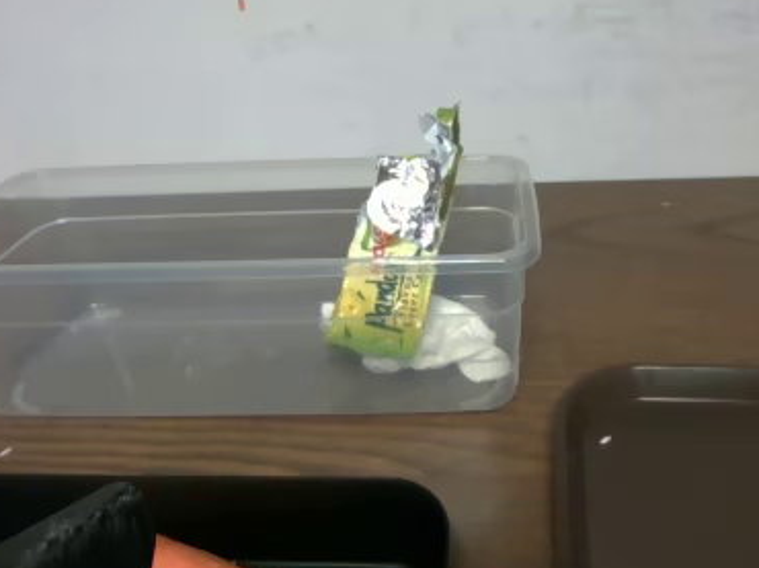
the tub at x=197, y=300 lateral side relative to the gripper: left
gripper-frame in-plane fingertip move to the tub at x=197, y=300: 125 mm to the left and 72 mm down
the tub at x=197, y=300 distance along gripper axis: 202 mm
